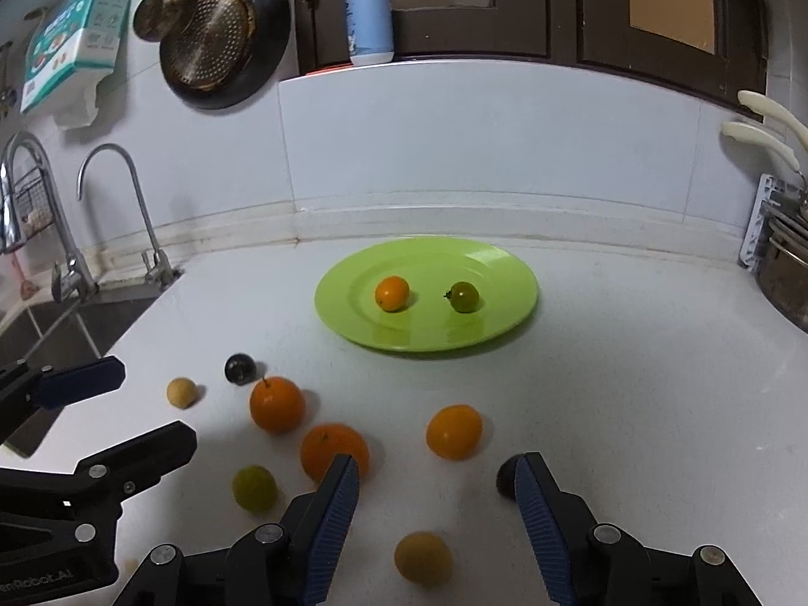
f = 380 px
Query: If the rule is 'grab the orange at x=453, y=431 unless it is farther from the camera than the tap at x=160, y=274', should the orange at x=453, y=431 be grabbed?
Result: yes
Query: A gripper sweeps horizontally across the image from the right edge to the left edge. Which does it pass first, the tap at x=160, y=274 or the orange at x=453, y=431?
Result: the orange
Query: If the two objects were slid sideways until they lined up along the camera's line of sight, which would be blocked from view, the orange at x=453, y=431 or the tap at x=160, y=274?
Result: the tap
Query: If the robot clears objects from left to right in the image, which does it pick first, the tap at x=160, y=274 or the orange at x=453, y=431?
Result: the tap
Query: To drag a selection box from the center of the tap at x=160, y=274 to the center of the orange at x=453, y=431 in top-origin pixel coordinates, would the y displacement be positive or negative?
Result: positive
